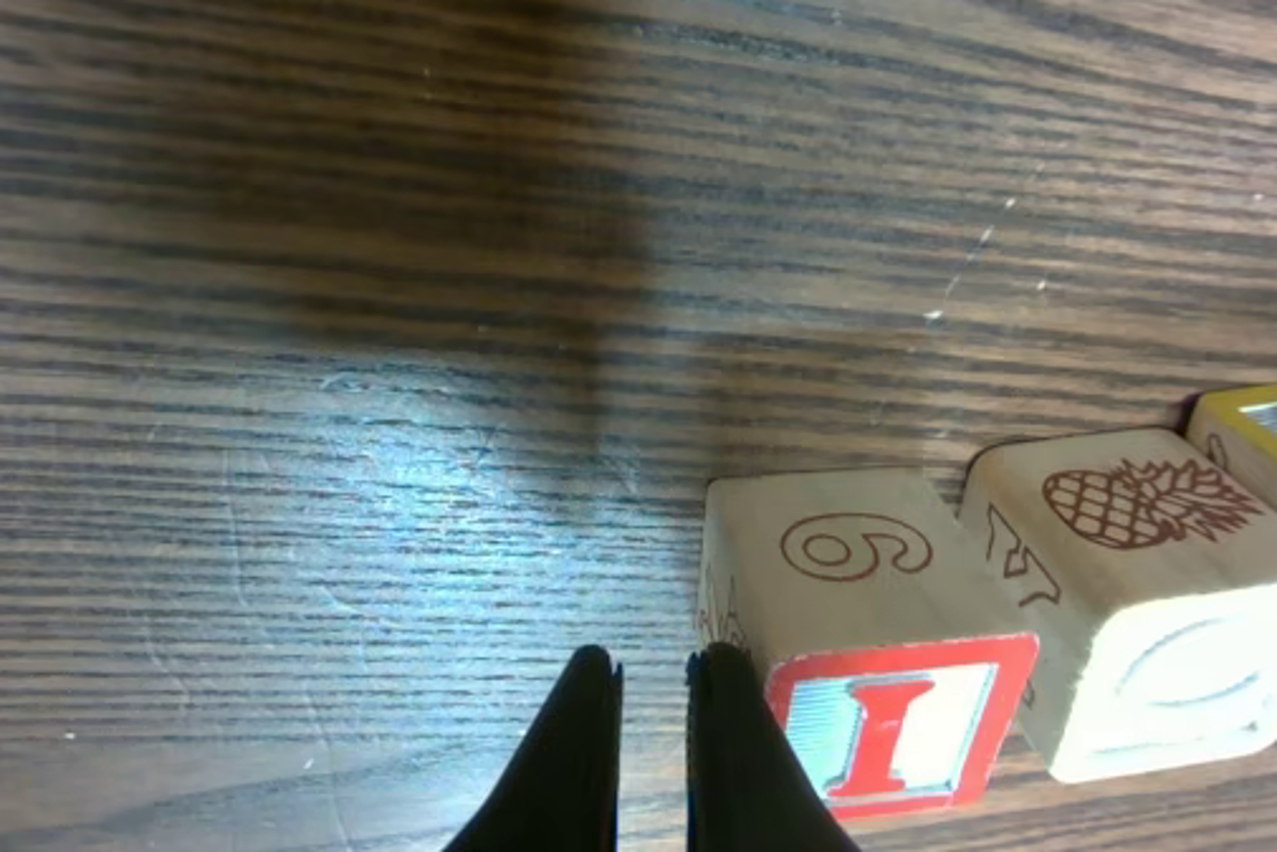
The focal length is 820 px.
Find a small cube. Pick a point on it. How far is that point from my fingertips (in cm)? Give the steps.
Where the fingertips would meet: pixel (634, 689), depth ≈ 9.5 cm
Small cube: pixel (878, 628), depth ≈ 8.6 cm
Forward = object depth - fingertip depth = 8.6 - 9.5 = -0.9 cm
Right of the fingertips ≈ 2.6 cm
Down from the fingertips ≈ -1.0 cm
Straight-line distance = √(forward² + right² + down²) = √((-0.9)² + 2.6² + (-1.0)²) = 2.9 cm
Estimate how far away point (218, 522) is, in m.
0.101
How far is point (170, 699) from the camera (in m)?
0.114
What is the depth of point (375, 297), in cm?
8.9
